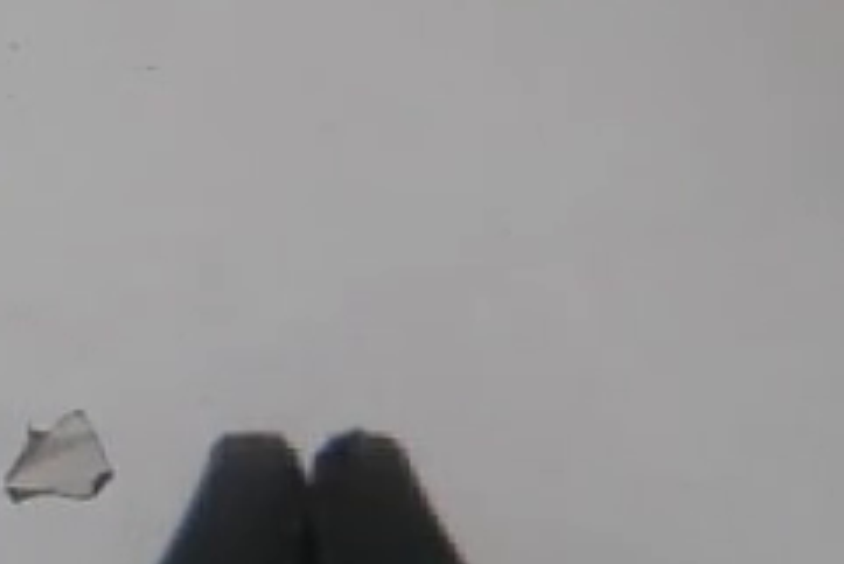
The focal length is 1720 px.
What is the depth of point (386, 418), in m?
0.371
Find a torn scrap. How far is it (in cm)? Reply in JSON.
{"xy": [57, 467], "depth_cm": 35.1}
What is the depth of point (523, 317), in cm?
40.0
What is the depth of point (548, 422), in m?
0.376
